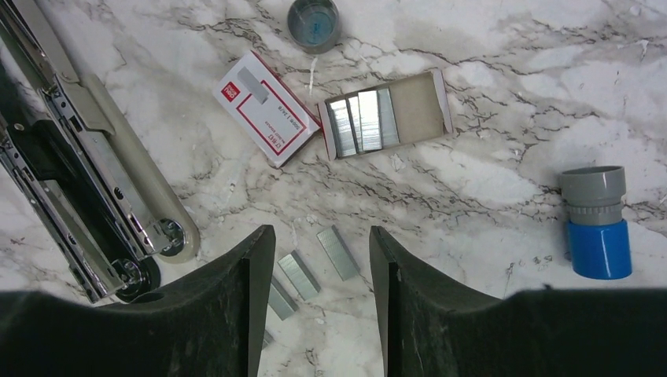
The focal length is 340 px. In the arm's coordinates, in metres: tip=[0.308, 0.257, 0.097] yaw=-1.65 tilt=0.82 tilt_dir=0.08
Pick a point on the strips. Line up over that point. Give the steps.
Strips: at (337, 251)
Where the gripper would land: (348, 211)
Gap right in the image ≈ -0.007 m
Gap up in the image ≈ -0.027 m
Image right, in the arm's axes = (cos(yaw), sin(yaw)) = (cos(-1.65), sin(-1.65)) = (-0.079, -0.997)
Image up, in the arm's axes = (-sin(yaw), cos(yaw)) = (0.997, -0.079)
Move = gap right × image right + gap up × image up = -0.007 × (-0.079, -0.997) + (-0.027) × (0.997, -0.079) = (-0.026, 0.009) m
Target = tip + move = (0.308, 0.257) + (-0.026, 0.009) = (0.282, 0.266) m
Distance to move = √((-0.026)² + 0.009²) = 0.028 m
Lined up before moving (within 0.02 m)? 0.028 ≥ 0.02, so no
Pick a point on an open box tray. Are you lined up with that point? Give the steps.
Open box tray: at (385, 115)
Where the gripper would land: (348, 211)
Gap right in the image ≈ 0.024 m
Gap up in the image ≈ 0.061 m
Image right, in the arm's axes = (cos(yaw), sin(yaw)) = (cos(-1.65), sin(-1.65)) = (-0.079, -0.997)
Image up, in the arm's axes = (-sin(yaw), cos(yaw)) = (0.997, -0.079)
Move = gap right × image right + gap up × image up = 0.024 × (-0.079, -0.997) + 0.061 × (0.997, -0.079) = (0.059, -0.029) m
Target = tip + move = (0.308, 0.257) + (0.059, -0.029) = (0.367, 0.228) m
Distance to move = √(0.059² + (-0.029)²) = 0.066 m
Lined up (within 0.02 m)? 0.066 ≥ 0.02, so no
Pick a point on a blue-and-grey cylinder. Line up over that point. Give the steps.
Blue-and-grey cylinder: at (595, 225)
Where the gripper would land: (348, 211)
Gap right in the image ≈ 0.139 m
Gap up in the image ≈ -0.002 m
Image right, in the arm's axes = (cos(yaw), sin(yaw)) = (cos(-1.65), sin(-1.65)) = (-0.079, -0.997)
Image up, in the arm's axes = (-sin(yaw), cos(yaw)) = (0.997, -0.079)
Move = gap right × image right + gap up × image up = 0.139 × (-0.079, -0.997) + (-0.002) × (0.997, -0.079) = (-0.013, -0.138) m
Target = tip + move = (0.308, 0.257) + (-0.013, -0.138) = (0.295, 0.119) m
Distance to move = √((-0.013)² + (-0.138)²) = 0.139 m
Lined up before moving (within 0.02 m)? 0.139 ≥ 0.02, so no
